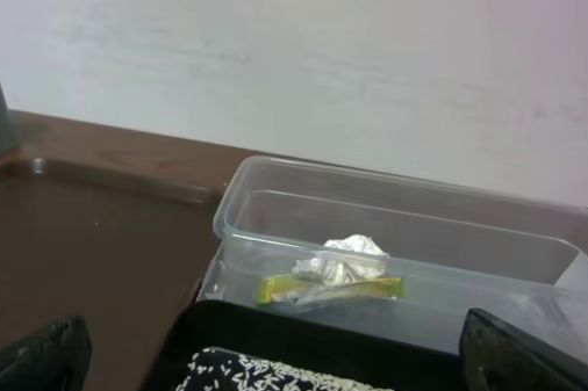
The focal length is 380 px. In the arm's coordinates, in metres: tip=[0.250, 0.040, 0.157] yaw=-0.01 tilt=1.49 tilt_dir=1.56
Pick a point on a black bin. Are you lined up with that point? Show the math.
Black bin: at (224, 331)
Going straight down, the gripper lands: below the image
Gap right in the image ≈ -0.020 m
Gap up in the image ≈ 0.125 m
Image right, in the arm's axes = (cos(yaw), sin(yaw)) = (cos(-0.01), sin(-0.01)) = (1.000, -0.010)
Image up, in the arm's axes = (-sin(yaw), cos(yaw)) = (0.010, 1.000)
Move = gap right * image right + gap up * image up = -0.020 * (1.000, -0.010) + 0.125 * (0.010, 1.000) = (-0.019, 0.125) m
New position = tip + move = (0.250, 0.040) + (-0.019, 0.125) = (0.231, 0.165) m
Distance to move = sqrt((-0.019)^2 + 0.125^2) = 0.126 m
Lined up (within 0.02 m)? 0.126 >= 0.02, so no
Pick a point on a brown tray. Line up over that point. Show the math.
Brown tray: at (27, 255)
Going straight down, the gripper lands: below the image
Gap right in the image ≈ -0.213 m
Gap up in the image ≈ 0.214 m
Image right, in the arm's axes = (cos(yaw), sin(yaw)) = (cos(-0.01), sin(-0.01)) = (1.000, -0.010)
Image up, in the arm's axes = (-sin(yaw), cos(yaw)) = (0.010, 1.000)
Move = gap right * image right + gap up * image up = -0.213 * (1.000, -0.010) + 0.214 * (0.010, 1.000) = (-0.211, 0.216) m
New position = tip + move = (0.250, 0.040) + (-0.211, 0.216) = (0.039, 0.256) m
Distance to move = sqrt((-0.211)^2 + 0.216^2) = 0.302 m
Lined up before moving (within 0.02 m)? 0.302 >= 0.02, so no
